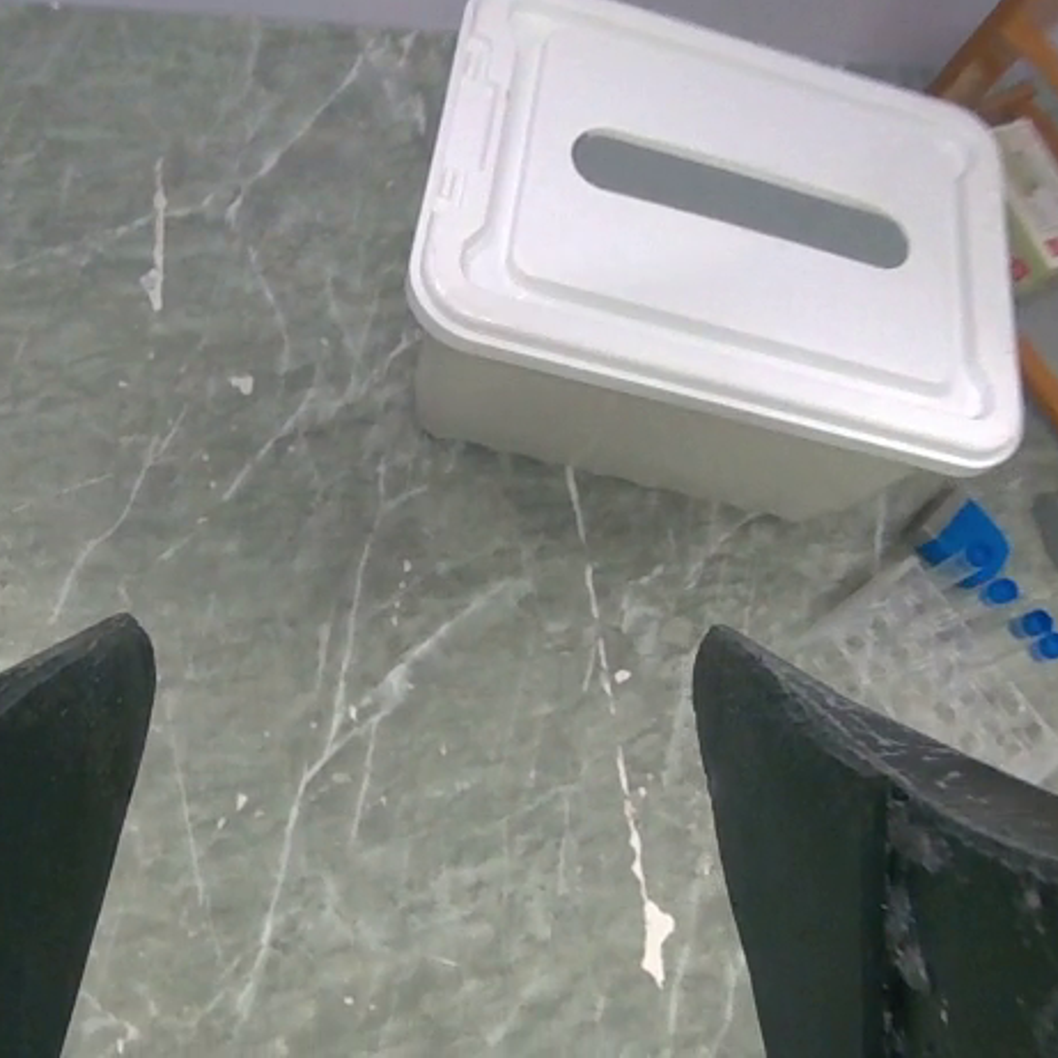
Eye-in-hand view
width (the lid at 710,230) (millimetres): 282
